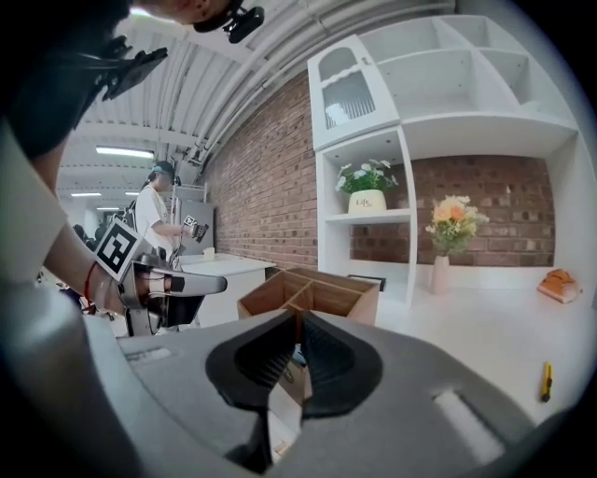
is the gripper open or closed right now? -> Nearly closed, tips together
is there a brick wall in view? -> Yes, behind the white shelves
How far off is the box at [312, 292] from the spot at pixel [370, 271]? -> 44.0 centimetres.
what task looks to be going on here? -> Someone seems to be using hand-held grippers to handle or tidy items on a white desk.
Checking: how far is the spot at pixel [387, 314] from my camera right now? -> 28.4 centimetres.
